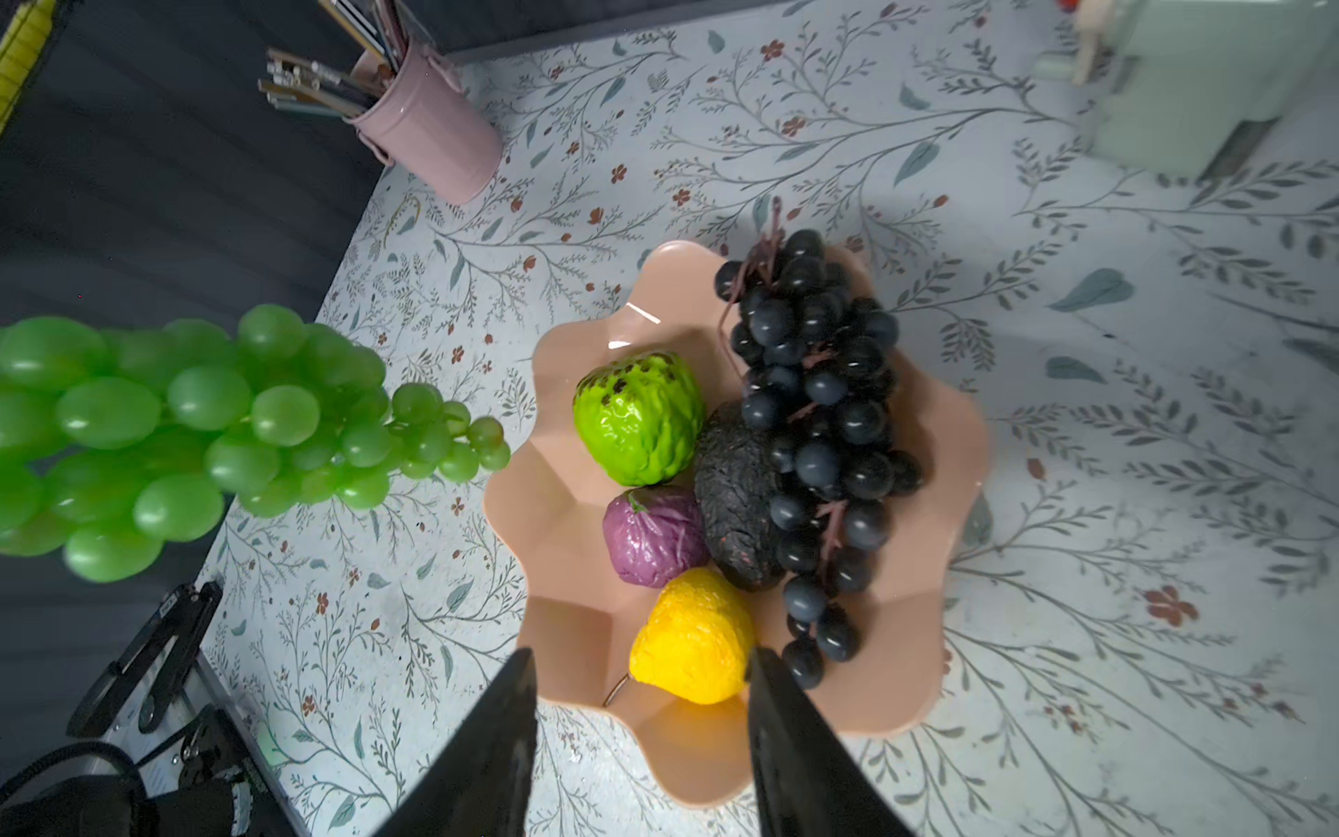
Is the 17 centimeters opening of the gripper wide enough for the bumpy lime-green fruit @ (639, 408)?
(A) Yes
(B) No
Answer: A
Which way in the image, up or down, should the robot move the yellow fruit @ (694, 637) to put it at the bumpy lime-green fruit @ (639, 408)?
(A) up
(B) down
Answer: A
With respect to the picture, does the fruit bowl @ (546, 498) head down or up to reach the yellow fruit @ (694, 637)?
(A) up
(B) down
Answer: B
